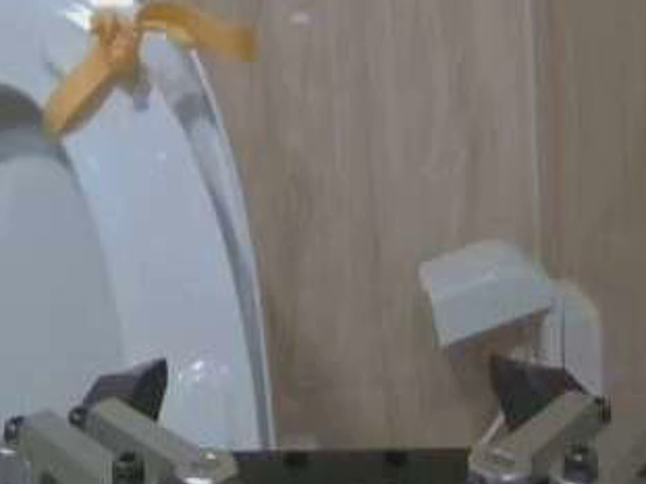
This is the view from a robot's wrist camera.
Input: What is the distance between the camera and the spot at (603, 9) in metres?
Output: Judging by eye, the spot at (603, 9) is 0.567 meters from the camera.
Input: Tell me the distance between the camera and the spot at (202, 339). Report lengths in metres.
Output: The spot at (202, 339) is at a depth of 0.400 meters.
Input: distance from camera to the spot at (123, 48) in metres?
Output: From the lens, the spot at (123, 48) is about 0.404 meters away.
